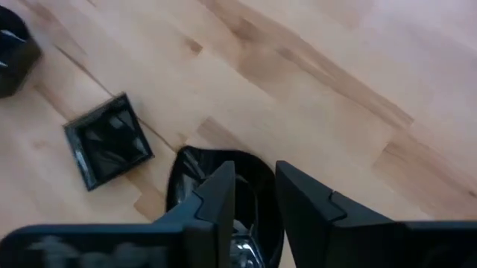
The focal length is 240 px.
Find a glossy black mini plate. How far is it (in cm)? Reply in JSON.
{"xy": [105, 135], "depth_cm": 21.0}
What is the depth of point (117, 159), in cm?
20.6
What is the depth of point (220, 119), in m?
0.21
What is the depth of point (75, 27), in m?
0.24
